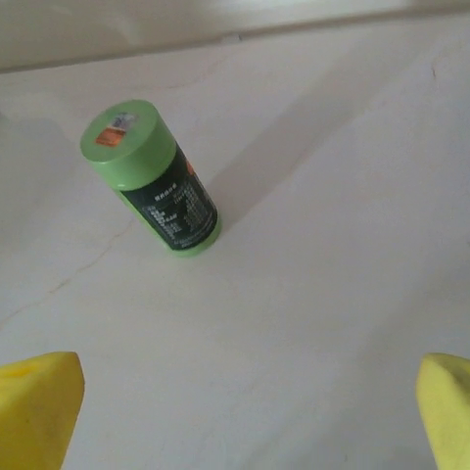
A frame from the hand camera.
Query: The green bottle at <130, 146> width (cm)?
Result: Approx. 4.6 cm
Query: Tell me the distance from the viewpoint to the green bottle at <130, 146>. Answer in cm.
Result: Approx. 20.5 cm
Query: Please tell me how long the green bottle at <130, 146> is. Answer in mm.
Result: Approx. 114 mm
